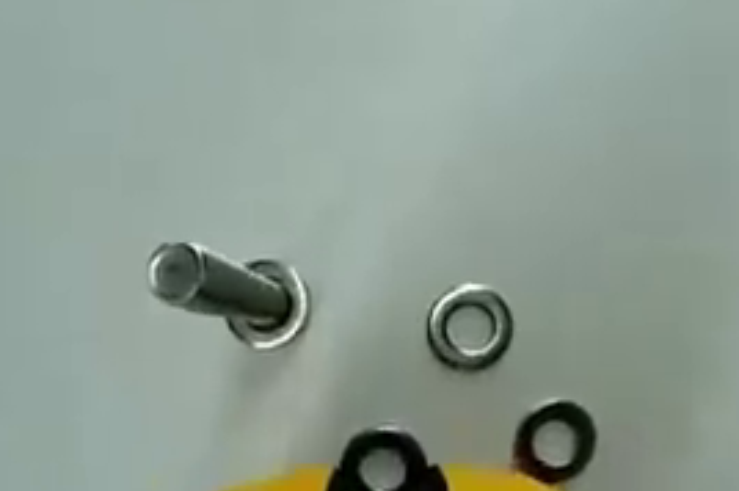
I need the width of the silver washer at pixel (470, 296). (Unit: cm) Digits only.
1.9
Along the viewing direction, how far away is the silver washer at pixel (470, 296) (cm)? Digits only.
13.4
